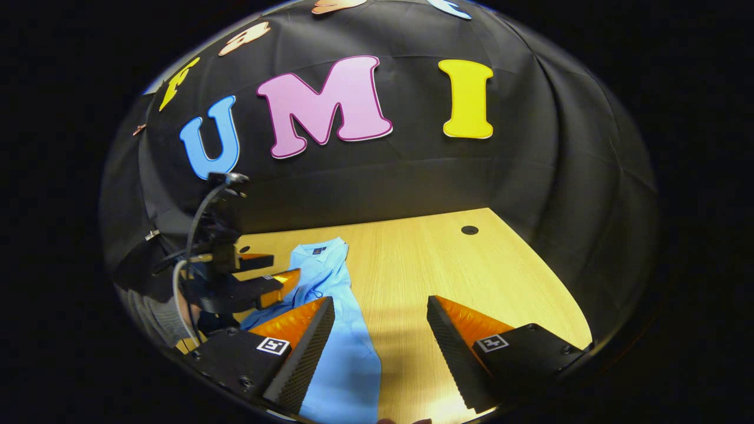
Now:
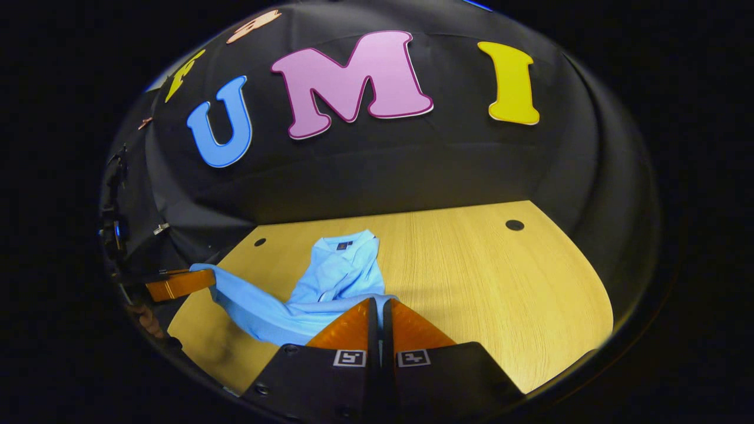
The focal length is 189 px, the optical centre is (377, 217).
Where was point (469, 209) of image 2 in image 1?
[430, 217]
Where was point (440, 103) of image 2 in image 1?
[399, 124]
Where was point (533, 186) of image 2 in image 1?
[489, 194]
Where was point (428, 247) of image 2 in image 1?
[388, 250]
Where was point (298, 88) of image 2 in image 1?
[280, 112]
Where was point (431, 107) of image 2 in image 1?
[390, 129]
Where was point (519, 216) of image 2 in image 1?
[474, 222]
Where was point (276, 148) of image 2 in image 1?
[260, 165]
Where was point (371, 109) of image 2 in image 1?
[340, 133]
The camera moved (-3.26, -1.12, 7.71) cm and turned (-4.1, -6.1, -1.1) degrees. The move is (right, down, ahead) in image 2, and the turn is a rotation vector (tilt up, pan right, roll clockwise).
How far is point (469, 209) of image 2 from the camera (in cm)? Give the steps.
Match in image 1: (430, 217)
Lens distortion: too large to triangulate
Estimated depth ≈ 51.4 cm
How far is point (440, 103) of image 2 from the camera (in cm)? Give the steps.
Match in image 1: (399, 124)
Lens distortion: too large to triangulate
Estimated depth ≈ 35.0 cm
